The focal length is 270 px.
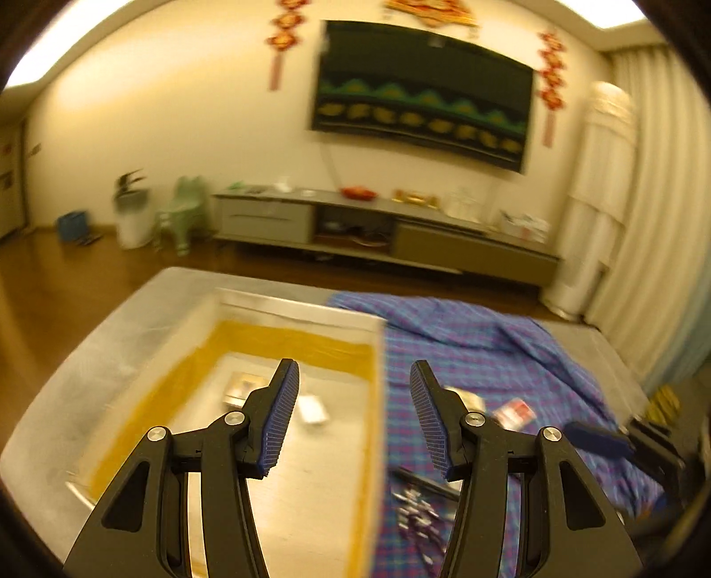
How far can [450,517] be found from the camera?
211 millimetres

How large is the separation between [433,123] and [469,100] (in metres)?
0.295

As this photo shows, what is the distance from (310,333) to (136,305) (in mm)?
419

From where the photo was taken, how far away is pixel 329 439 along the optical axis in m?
0.294

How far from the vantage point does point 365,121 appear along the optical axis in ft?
4.564

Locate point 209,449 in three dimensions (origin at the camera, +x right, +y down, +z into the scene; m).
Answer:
(-0.040, 0.043, 0.060)

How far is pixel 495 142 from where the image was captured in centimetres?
135.8

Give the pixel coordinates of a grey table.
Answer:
(111, 347)

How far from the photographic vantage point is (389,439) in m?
0.305

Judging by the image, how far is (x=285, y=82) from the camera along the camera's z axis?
52.85 inches

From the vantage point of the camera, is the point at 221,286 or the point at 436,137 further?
the point at 436,137

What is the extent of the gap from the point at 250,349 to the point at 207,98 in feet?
6.496

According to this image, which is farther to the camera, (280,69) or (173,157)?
(173,157)

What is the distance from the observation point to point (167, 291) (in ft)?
1.679

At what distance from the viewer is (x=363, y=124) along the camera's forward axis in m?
1.402

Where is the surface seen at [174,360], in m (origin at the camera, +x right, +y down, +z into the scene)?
(-0.195, 0.073, 0.252)

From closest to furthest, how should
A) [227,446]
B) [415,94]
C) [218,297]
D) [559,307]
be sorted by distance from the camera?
[227,446] → [218,297] → [415,94] → [559,307]

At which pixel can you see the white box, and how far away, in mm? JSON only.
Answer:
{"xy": [302, 311], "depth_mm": 328}

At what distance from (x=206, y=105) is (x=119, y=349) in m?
1.896
